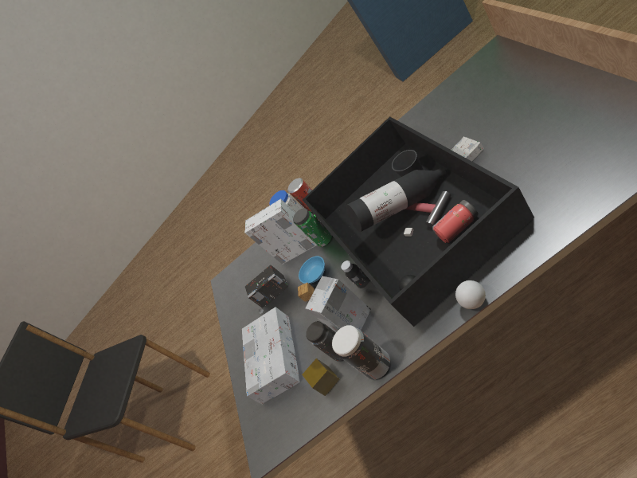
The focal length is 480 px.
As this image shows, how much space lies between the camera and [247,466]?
6.794 ft

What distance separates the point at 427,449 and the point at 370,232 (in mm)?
797

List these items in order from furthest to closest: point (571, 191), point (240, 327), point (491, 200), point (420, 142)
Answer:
point (240, 327), point (420, 142), point (491, 200), point (571, 191)

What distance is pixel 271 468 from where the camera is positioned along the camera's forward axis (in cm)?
120.9

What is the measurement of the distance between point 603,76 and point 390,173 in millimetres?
649

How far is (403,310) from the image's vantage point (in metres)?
1.15

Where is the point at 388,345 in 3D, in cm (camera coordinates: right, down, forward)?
(17.9, 26.9, 120.9)

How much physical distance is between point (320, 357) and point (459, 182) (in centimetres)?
64.0

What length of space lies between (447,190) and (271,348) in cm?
68.4

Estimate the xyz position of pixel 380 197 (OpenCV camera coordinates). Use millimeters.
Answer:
(175, -118, 1349)

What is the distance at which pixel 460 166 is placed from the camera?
1314mm

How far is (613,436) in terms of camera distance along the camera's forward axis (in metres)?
1.36

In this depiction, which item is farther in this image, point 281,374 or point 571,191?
point 281,374

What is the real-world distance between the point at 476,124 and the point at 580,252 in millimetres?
658

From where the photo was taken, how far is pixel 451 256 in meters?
1.12

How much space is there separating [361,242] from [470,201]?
1.160 ft

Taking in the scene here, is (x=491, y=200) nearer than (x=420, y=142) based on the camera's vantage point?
Yes

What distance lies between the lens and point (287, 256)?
1638 mm

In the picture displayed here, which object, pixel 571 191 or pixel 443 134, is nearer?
pixel 571 191

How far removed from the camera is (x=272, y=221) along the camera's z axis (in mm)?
1520

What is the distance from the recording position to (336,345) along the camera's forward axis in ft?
3.64

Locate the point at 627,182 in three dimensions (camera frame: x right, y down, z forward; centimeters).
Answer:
(69.8, -12.9, 107.8)

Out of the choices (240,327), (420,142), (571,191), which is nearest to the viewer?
(571,191)
